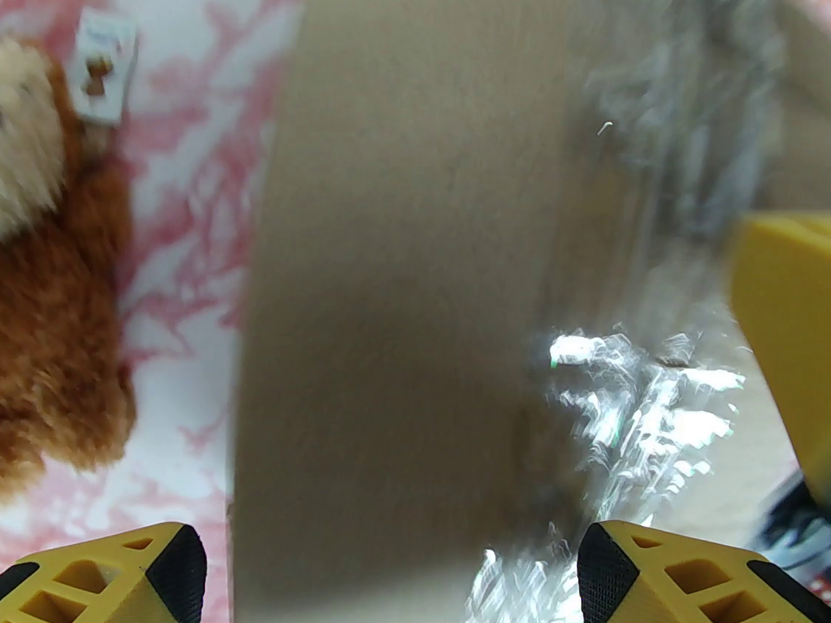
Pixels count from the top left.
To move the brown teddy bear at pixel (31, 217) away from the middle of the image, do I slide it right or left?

left

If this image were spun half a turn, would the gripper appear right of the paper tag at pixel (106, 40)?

no

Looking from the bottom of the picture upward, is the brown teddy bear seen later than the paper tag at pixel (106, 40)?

no

